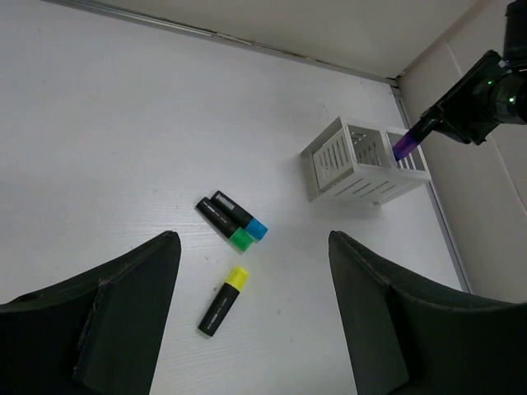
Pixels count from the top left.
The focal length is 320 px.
For the next grasp on the highlighter @ (224, 300), shift left or shift right?
left
Is the green cap left or right of the gripper, and by how much in centimetres? Digits only. Use signs: + is right.
-3.2
State the lateral offset of the blue-capped marker with respect to the gripper tips. (in centimetres) Digits only. Count right as positive.
-4.5
